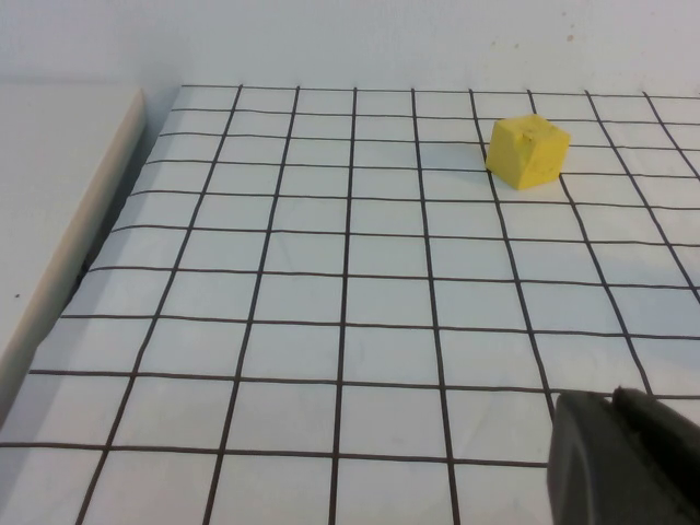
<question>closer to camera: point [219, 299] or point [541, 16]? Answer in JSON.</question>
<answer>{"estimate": "point [219, 299]"}</answer>
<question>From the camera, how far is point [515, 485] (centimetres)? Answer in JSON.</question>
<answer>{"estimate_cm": 33.0}</answer>
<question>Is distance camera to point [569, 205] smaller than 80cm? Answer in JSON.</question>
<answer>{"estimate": true}</answer>
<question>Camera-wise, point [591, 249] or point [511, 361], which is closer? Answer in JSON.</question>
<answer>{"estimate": "point [511, 361]"}</answer>
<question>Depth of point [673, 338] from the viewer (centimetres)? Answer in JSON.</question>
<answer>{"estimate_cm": 41.1}</answer>
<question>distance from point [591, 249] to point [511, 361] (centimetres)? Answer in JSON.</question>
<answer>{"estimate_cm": 13.1}</answer>
